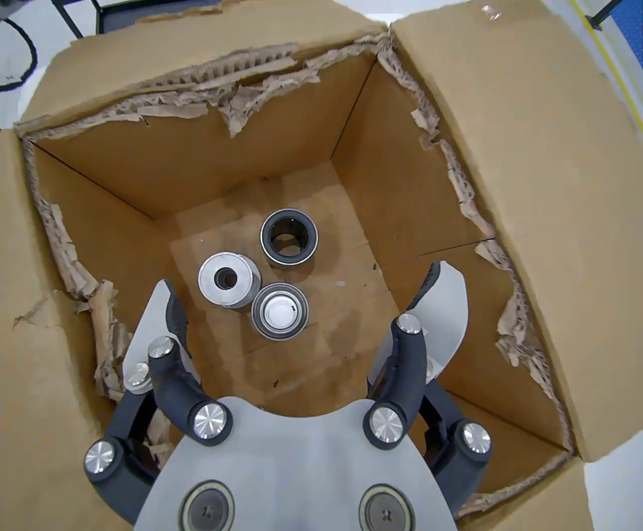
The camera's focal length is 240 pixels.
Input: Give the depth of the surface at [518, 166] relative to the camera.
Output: Around 14.3 cm.
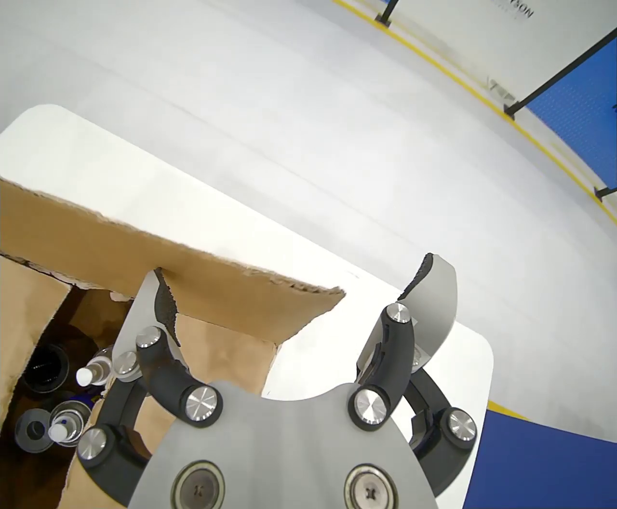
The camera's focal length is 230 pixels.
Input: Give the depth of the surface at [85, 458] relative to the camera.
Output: Around 5.7 cm.
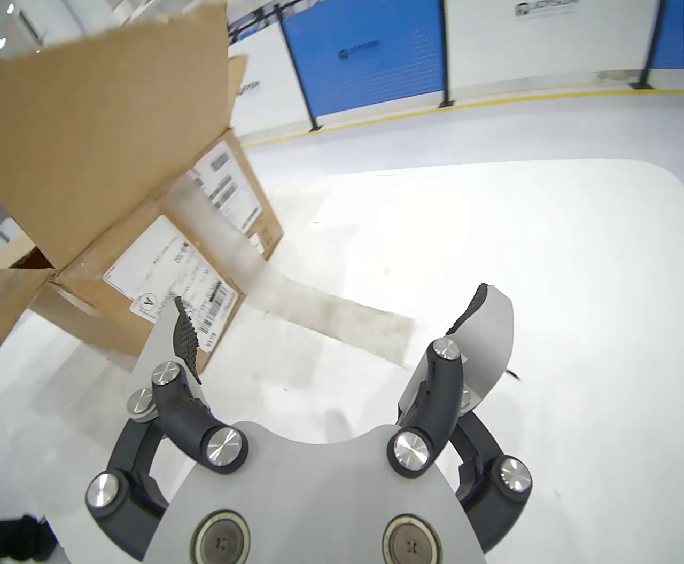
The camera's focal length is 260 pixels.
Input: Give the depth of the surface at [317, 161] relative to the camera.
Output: Around 228.0 cm.
